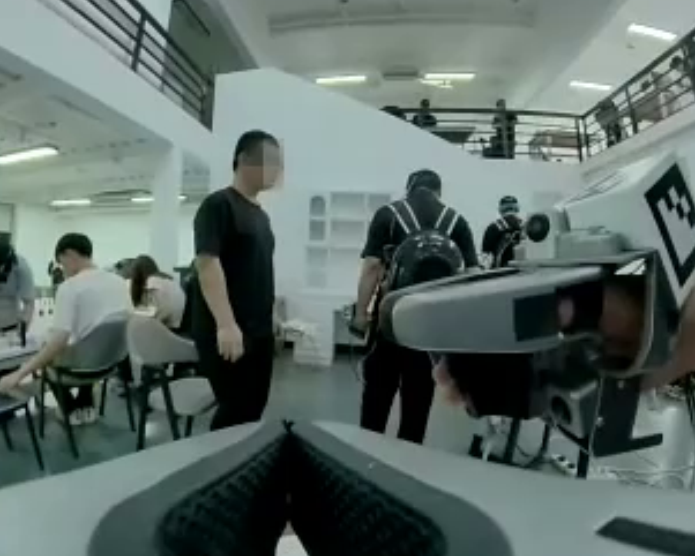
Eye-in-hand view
Tell me how far into the scene the spot at pixel 407,155 sits, measured from the camera.
Options: 431 cm | 645 cm

431 cm

From this vantage point, how far off is the spot at pixel 333,208?
Options: 426 cm | 292 cm

426 cm

Give me the difference in range between the spot at pixel 472,95 and the spot at pixel 160,430, the first being farther.
Options: 724 cm | 1122 cm

724 cm

The spot at pixel 317,317 is how far from the camera?
Options: 400 cm | 228 cm

400 cm

Please report the distance between the lens and the spot at pixel 199,421.
Options: 105 cm | 222 cm | 467 cm | 986 cm

222 cm

Depth to the spot at pixel 172,151, please.
Options: 358 cm | 635 cm | 1997 cm | 1126 cm

358 cm

